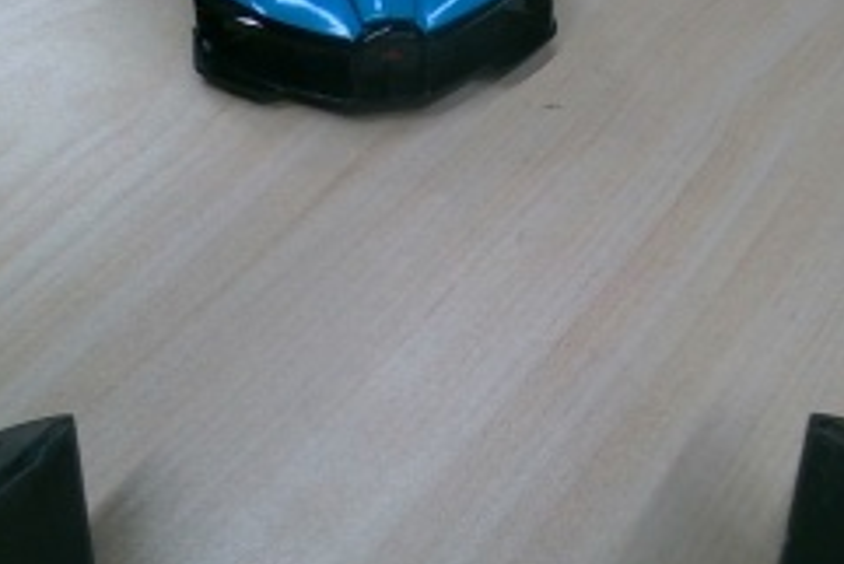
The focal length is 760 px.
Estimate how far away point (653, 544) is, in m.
0.103
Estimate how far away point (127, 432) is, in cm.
11.0
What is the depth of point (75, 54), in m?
0.146
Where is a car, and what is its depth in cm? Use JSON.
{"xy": [348, 43], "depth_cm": 12.6}
